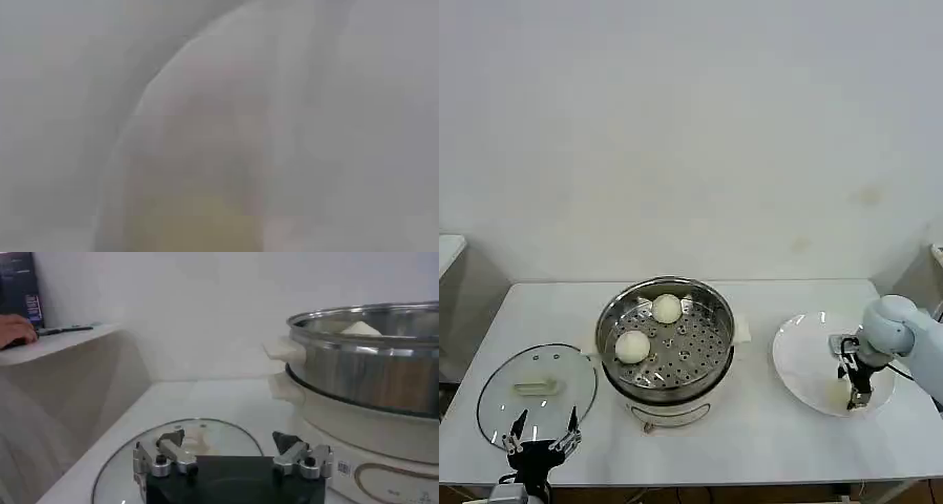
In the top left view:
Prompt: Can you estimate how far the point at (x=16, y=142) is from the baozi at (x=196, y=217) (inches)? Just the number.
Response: 4.4

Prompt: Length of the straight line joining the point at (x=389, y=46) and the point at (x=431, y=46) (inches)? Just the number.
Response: 0.9

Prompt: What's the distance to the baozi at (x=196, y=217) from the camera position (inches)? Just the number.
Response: 9.1

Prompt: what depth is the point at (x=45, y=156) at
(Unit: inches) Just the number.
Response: 8.9

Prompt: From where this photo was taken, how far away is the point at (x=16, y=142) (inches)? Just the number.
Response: 8.9

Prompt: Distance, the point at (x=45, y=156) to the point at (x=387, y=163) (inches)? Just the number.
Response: 7.9

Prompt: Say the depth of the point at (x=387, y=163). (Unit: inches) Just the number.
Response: 9.8

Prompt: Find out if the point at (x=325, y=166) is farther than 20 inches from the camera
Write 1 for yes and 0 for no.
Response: 0

